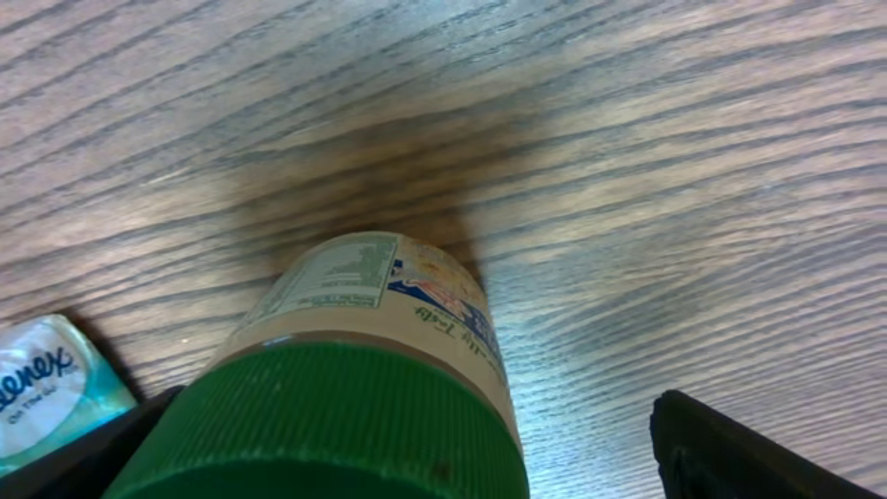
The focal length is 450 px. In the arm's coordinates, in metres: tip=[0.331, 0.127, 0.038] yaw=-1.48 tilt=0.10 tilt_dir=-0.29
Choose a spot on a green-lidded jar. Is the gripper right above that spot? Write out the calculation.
Green-lidded jar: pixel (374, 415)
Going straight down, the gripper lands at: (434, 312)
Offset right in the image ~ -0.009 m
Offset up in the image ~ 0.023 m (measured parallel to the ground, though from here the point appears below the landing spot)
Image right, in the arm's axes = (cos(yaw), sin(yaw)) = (cos(-1.48), sin(-1.48)) = (0.091, -0.996)
Image up, in the arm's axes = (-sin(yaw), cos(yaw)) = (0.996, 0.091)
Move = offset right * image right + offset up * image up = -0.009 * (0.091, -0.996) + 0.023 * (0.996, 0.091) = (0.022, 0.011) m
Target = tip + move = (0.331, 0.127) + (0.022, 0.011) = (0.353, 0.138) m
Length of the move = sqrt(0.022**2 + 0.011**2) = 0.025 m
Lined up (within 0.02 m)? 0.025 >= 0.02, so no
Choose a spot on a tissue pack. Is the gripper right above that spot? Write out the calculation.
Tissue pack: pixel (40, 381)
Going straight down, the gripper lands at: (434, 312)
Offset right in the image ~ -0.104 m
Offset up in the image ~ -0.008 m
Image right, in the arm's axes = (cos(yaw), sin(yaw)) = (cos(-1.48), sin(-1.48)) = (0.091, -0.996)
Image up, in the arm's axes = (-sin(yaw), cos(yaw)) = (0.996, 0.091)
Move = offset right * image right + offset up * image up = -0.104 * (0.091, -0.996) + (-0.008) * (0.996, 0.091) = (-0.017, 0.103) m
Target = tip + move = (0.331, 0.127) + (-0.017, 0.103) = (0.314, 0.230) m
Length of the move = sqrt((-0.017)**2 + 0.103**2) = 0.104 m
Lined up (within 0.02 m)? 0.104 >= 0.02, so no
